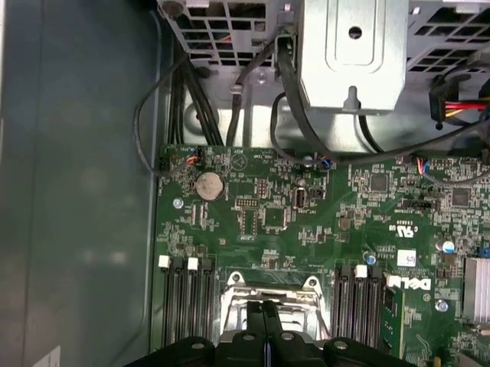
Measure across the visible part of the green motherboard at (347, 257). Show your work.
Real span ≈ 22.5 cm
Opposite edges: (155, 246), (464, 264)
Span in pixels = √((464 − 155)² + (264 − 246)²) = 310 px
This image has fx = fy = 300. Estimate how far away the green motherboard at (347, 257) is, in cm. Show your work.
Depth = focal length × real span / span in pixels = 300 × 22.5 / 310 = 21.8 cm
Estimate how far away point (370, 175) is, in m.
0.22
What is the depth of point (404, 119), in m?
0.23
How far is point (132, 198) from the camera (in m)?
0.19
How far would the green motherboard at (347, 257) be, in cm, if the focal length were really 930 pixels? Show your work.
Depth = focal length × real span / span in pixels = 930 × 22.5 / 310 = 67.5 cm
